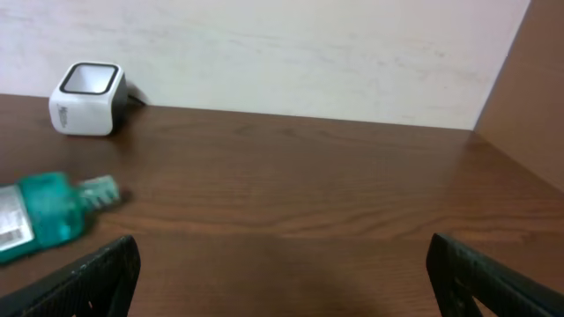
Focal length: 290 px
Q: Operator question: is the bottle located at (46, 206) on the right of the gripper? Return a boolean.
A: False
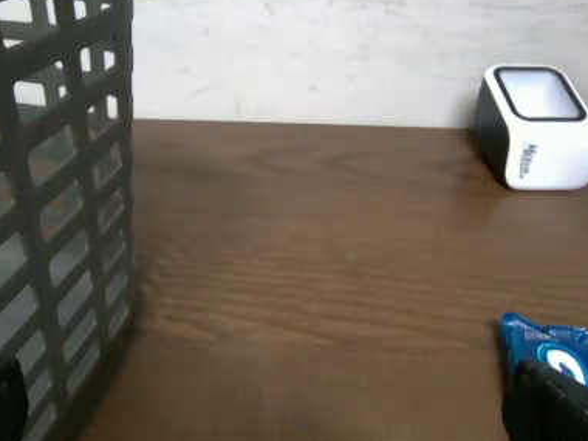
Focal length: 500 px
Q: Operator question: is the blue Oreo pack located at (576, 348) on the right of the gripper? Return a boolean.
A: True
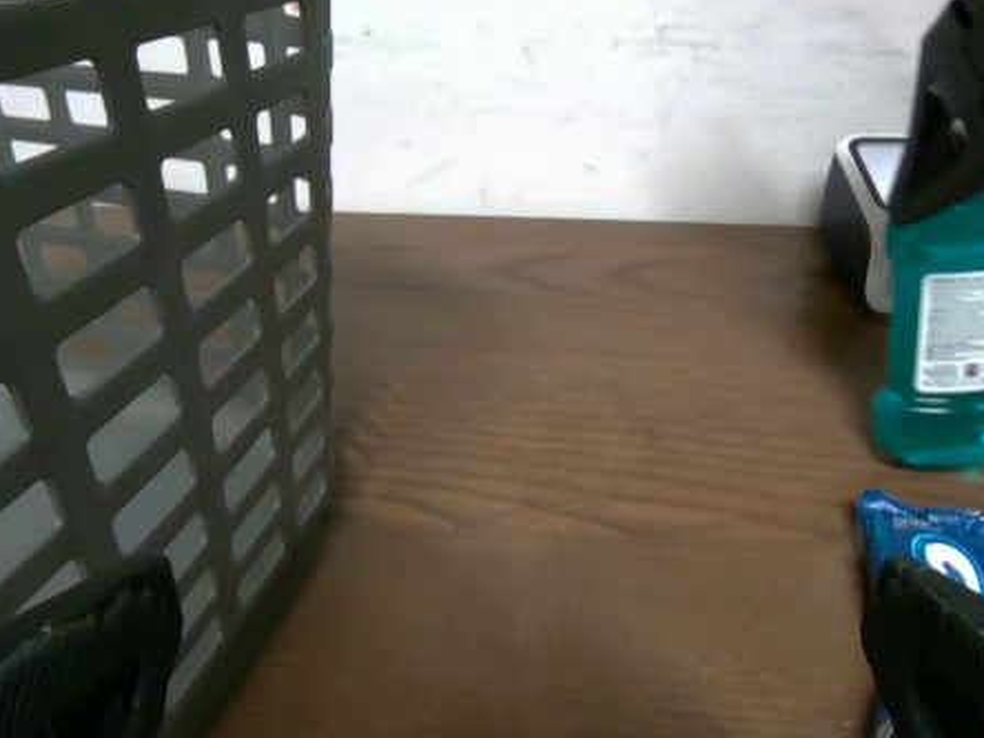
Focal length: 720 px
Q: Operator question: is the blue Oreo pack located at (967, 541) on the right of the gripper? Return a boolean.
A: True
